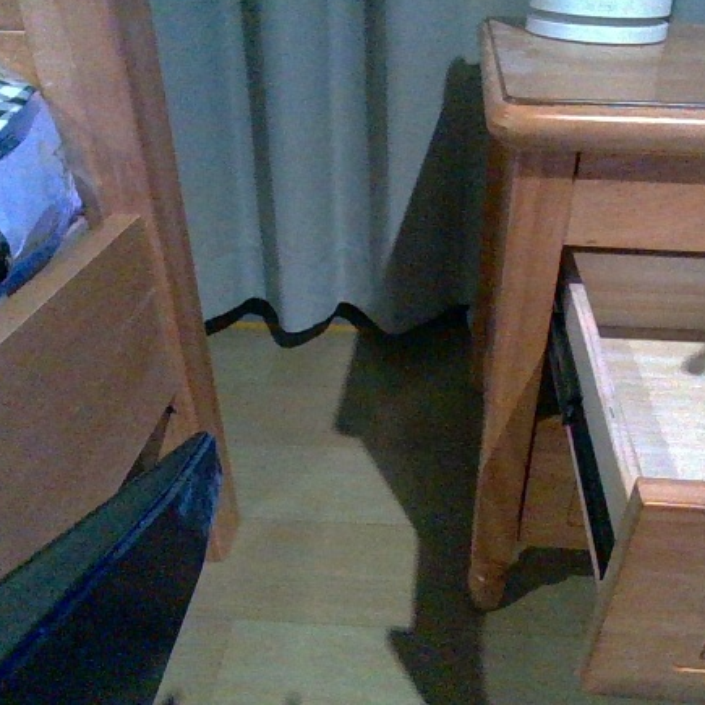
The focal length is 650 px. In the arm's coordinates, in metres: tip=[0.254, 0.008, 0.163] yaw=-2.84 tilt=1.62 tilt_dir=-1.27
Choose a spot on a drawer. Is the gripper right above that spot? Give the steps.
Drawer: pixel (613, 446)
Going straight down, the gripper lands: below the image
Gap right in the image ≈ 0.076 m
Gap up in the image ≈ 0.134 m
Image right, in the arm's axes = (cos(yaw), sin(yaw)) = (cos(-2.84), sin(-2.84)) = (-0.955, -0.297)
Image up, in the arm's axes = (-sin(yaw), cos(yaw)) = (0.297, -0.955)
Move = gap right * image right + gap up * image up = 0.076 * (-0.955, -0.297) + 0.134 * (0.297, -0.955) = (-0.033, -0.151) m
Goal = tip + move = (0.254, 0.008) + (-0.033, -0.151) = (0.221, -0.143) m
Distance to move = sqrt((-0.033)^2 + (-0.151)^2) = 0.155 m
Lined up (within 0.02 m)? 0.155 >= 0.02, so no
